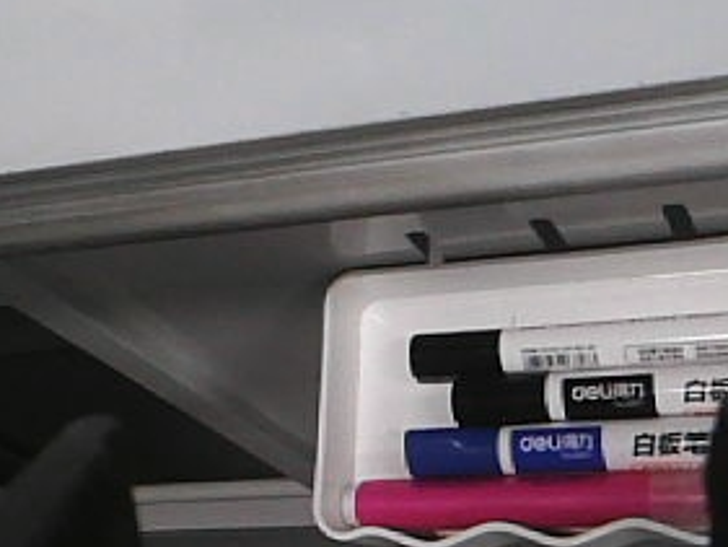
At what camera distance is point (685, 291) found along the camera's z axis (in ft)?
1.255

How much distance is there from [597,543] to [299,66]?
19.5cm

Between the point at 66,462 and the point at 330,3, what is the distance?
0.163m

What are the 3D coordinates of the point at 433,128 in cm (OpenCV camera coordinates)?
(1.4, -2.9, 25.6)

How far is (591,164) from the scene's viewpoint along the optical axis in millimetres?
245

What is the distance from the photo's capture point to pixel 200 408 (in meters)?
0.542

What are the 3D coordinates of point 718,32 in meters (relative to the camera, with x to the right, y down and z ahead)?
(0.065, -0.044, 0.228)

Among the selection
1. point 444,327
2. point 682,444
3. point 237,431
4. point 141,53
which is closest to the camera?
point 141,53

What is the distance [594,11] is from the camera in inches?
9.20

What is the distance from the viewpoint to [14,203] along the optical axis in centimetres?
29.7

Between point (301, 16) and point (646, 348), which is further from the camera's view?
point (646, 348)

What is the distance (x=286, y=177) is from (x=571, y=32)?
7.0cm

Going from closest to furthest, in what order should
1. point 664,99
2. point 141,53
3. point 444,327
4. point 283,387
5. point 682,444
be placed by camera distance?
point 664,99, point 141,53, point 682,444, point 444,327, point 283,387

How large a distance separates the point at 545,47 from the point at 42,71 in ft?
0.370

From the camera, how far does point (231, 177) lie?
276 millimetres

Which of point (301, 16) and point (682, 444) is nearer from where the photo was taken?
point (301, 16)

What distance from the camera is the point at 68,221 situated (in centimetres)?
29.3

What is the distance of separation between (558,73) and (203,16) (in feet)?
0.246

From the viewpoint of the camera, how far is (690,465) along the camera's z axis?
0.372 metres

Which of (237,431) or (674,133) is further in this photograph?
(237,431)

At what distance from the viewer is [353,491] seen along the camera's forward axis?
41.0 centimetres

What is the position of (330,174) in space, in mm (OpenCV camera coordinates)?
(-7, -21, 267)

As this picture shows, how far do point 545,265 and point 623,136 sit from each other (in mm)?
161
